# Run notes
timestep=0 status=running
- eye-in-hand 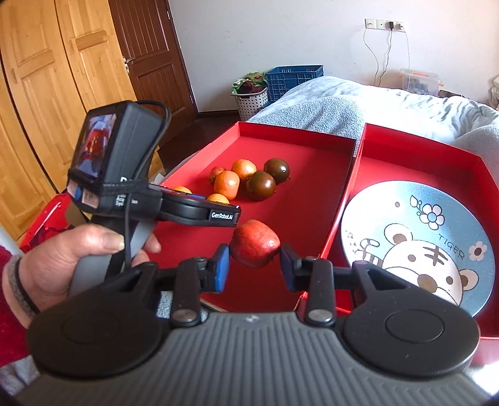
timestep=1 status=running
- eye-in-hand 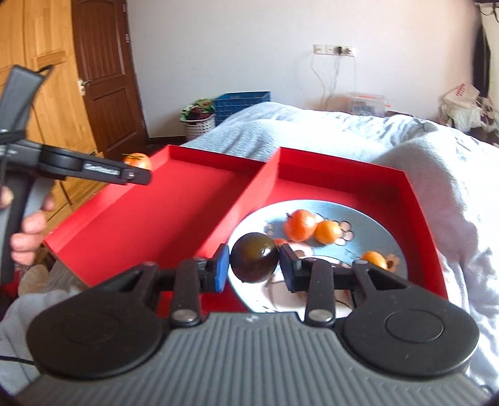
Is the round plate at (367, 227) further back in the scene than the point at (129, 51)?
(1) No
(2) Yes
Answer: 1
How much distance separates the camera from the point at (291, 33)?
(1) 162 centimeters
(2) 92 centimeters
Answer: 1
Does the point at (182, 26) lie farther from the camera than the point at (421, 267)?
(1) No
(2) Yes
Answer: 2
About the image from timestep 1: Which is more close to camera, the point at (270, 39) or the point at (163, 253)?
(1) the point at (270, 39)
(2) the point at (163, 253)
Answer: 2
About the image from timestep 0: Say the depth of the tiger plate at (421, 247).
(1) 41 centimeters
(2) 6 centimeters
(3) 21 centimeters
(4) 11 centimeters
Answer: 3
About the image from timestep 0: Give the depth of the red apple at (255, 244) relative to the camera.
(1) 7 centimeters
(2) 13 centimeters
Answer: 2
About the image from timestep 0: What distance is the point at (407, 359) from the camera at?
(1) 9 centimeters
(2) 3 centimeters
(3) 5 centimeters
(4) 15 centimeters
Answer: 2
